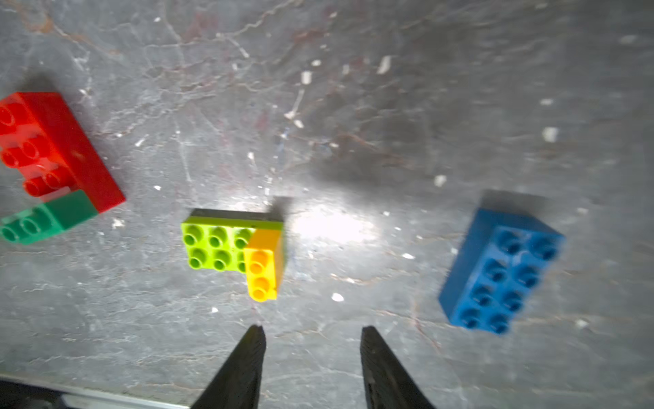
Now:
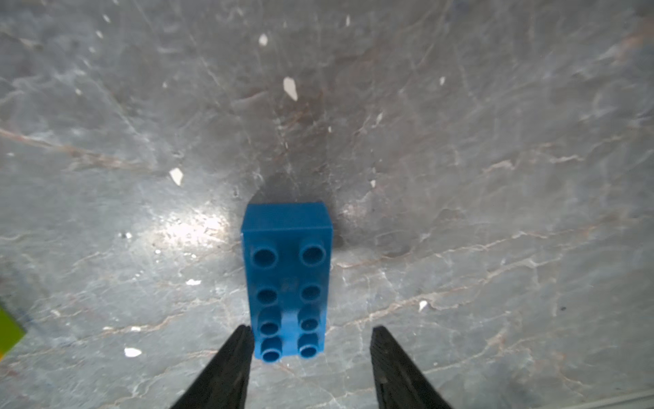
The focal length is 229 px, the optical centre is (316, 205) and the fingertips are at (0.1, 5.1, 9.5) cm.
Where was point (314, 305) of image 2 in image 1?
[522, 293]
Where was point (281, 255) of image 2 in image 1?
[527, 250]
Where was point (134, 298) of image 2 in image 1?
[362, 257]
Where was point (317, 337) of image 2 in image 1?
[507, 320]
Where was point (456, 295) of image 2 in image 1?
[618, 324]
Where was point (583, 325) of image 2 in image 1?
out of view
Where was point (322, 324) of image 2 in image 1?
[519, 311]
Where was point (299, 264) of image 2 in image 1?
[535, 259]
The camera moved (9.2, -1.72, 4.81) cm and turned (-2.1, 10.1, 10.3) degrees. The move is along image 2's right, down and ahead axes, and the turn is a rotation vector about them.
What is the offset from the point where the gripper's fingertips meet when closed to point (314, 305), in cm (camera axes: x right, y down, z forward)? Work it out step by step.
In image 1: (522, 293)
Lens distortion: small
Corrected for the turn = (522, 293) rotated by (2.1, -10.1, -10.3) degrees = (466, 243)
Shift in x = 466 − 314 = 152 px
Pixels from centre = 466 − 316 = 150 px
Depth = (focal length × move right − pixels from centre × move ahead) ÷ shift = (229 × 9.2 − 150 × 4.81) ÷ 152 = (2106.8 − 721.5) ÷ 152 = 1385.3 ÷ 152 = 9.1 cm
Right of the camera ≈ -0.1 cm
Down from the camera ≈ 3.7 cm
Offset = (right, down, depth) − fingertips = (-0.1, 3.7, 9.1) − (0.1, 5.1, 9.5) = (-0.2, -1.4, -0.4) cm
Between the fingers? maybe
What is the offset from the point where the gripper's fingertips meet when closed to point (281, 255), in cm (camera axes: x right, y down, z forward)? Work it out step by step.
In image 1: (527, 250)
Lens distortion: small
Corrected for the turn = (527, 250) rotated by (2.1, -10.1, -10.3) degrees = (465, 206)
Shift in x = 465 − 281 = 184 px
Pixels from centre = 465 − 316 = 149 px
Depth = (focal length × move right − pixels from centre × move ahead) ÷ shift = (229 × 9.2 − 149 × 4.81) ÷ 184 = (2106.8 − 716.69) ÷ 184 = 1390.11 ÷ 184 = 7.6 cm
Right of the camera = (x − centre x) × depth ÷ focal length = (281 − 316) × 7.6 ÷ 229 = -1.2 cm
Down from the camera = (y − centre y) × depth ÷ focal length = (255 − 205) × 7.6 ÷ 229 = 1.7 cm
Offset = (right, down, depth) − fingertips = (-1.2, 1.7, 7.6) − (0.1, 5.1, 9.5) = (-1.3, -3.4, -1.9) cm
Between the fingers? no
